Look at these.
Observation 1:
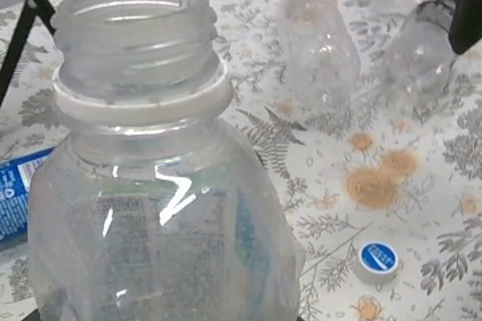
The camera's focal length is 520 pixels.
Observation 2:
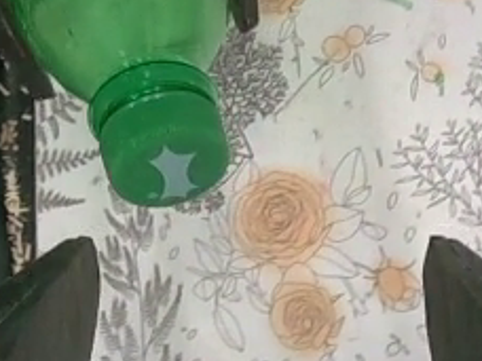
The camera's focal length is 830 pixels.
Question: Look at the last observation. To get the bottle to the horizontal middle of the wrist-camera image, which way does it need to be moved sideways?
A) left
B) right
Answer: B

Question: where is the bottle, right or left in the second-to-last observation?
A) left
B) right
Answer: A

